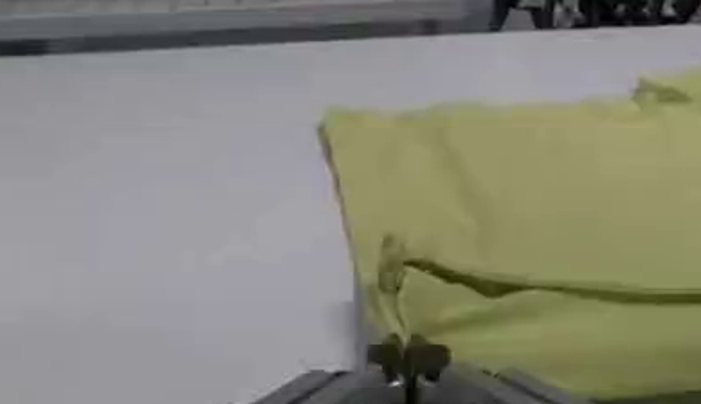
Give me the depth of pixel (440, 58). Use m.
0.589

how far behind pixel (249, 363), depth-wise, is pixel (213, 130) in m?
0.204

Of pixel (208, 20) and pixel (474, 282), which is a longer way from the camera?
pixel (208, 20)

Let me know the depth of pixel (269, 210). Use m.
0.355

